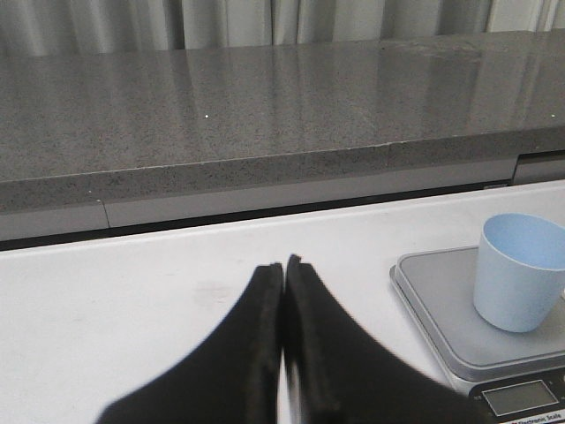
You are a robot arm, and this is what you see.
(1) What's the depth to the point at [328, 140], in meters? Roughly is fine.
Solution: 0.59
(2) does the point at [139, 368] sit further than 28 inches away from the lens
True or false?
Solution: false
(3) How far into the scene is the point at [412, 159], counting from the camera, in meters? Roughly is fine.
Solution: 0.60
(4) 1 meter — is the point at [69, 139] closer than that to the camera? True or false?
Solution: true
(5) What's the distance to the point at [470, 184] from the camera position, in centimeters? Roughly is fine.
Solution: 66
